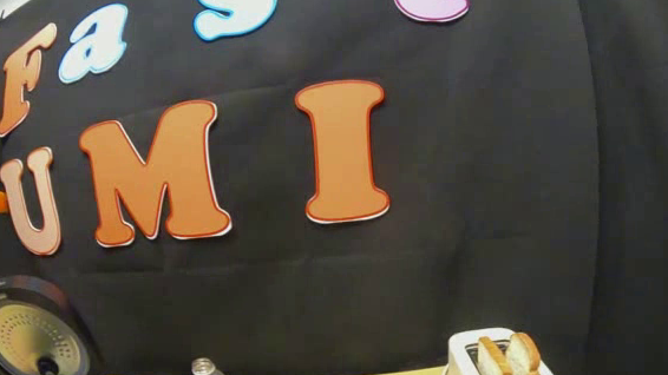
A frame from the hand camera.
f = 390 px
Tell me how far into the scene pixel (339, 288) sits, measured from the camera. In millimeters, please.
759
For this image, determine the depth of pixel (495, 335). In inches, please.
19.7
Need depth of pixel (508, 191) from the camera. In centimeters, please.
72.6
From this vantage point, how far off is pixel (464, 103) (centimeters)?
71.8
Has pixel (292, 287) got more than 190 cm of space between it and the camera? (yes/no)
No
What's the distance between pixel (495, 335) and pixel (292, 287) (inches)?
16.9
